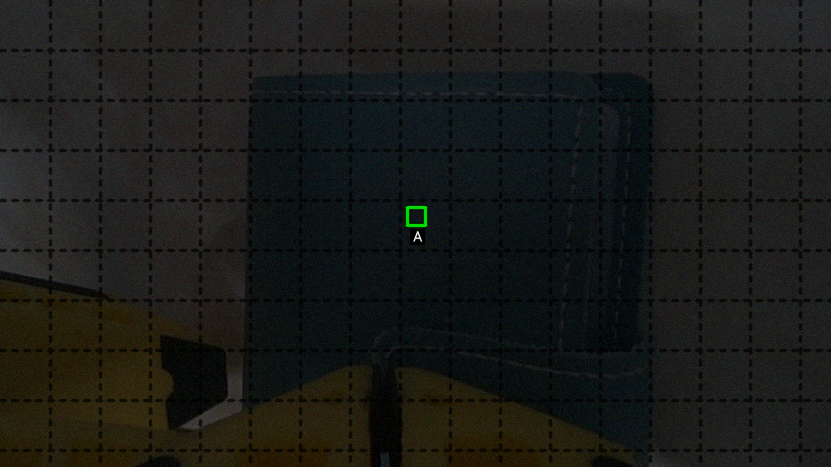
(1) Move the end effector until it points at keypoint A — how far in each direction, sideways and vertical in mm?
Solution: right by 4 mm; up by 25 mm
